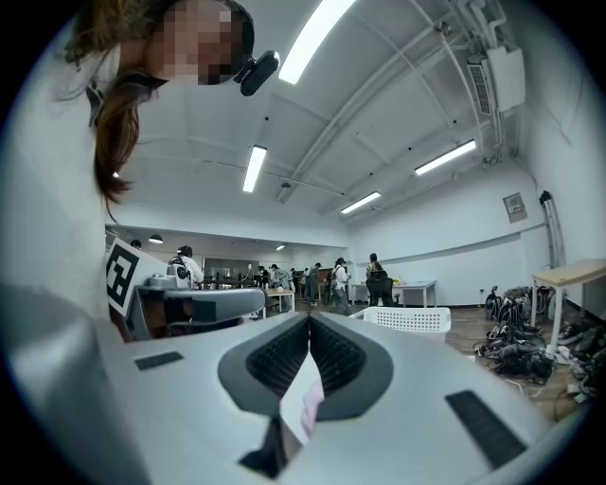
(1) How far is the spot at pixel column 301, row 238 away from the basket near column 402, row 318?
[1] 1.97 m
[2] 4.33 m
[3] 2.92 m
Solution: 2
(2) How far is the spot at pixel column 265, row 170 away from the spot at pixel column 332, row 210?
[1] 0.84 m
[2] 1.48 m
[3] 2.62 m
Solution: 3
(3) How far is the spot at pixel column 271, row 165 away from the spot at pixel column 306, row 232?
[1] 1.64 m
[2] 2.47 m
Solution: 2
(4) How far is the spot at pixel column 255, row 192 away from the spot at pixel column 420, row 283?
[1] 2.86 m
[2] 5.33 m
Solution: 2
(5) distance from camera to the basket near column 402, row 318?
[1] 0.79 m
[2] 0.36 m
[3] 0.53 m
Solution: 3
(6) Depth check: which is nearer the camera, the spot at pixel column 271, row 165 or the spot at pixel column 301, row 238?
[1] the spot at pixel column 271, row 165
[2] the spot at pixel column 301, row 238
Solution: 1
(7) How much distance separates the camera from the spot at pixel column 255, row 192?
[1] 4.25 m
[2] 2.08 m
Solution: 1
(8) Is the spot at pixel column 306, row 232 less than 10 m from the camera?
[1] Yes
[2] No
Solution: 1
